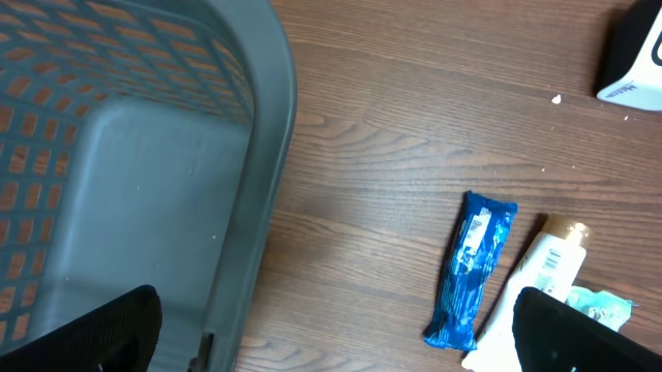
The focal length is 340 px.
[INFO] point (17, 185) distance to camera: 32 cm
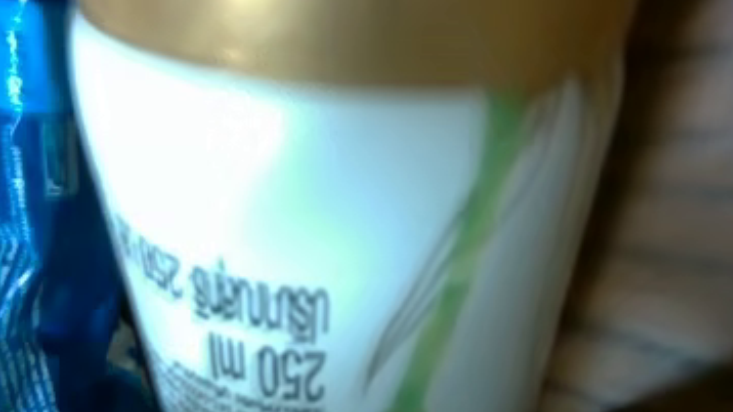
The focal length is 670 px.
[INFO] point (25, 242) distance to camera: 12 cm
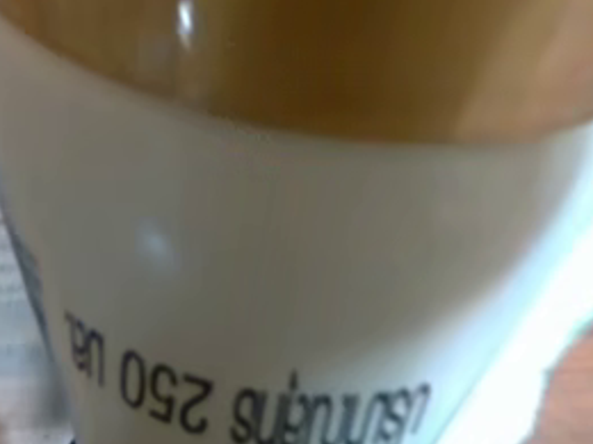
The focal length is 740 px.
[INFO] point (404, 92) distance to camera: 15 cm
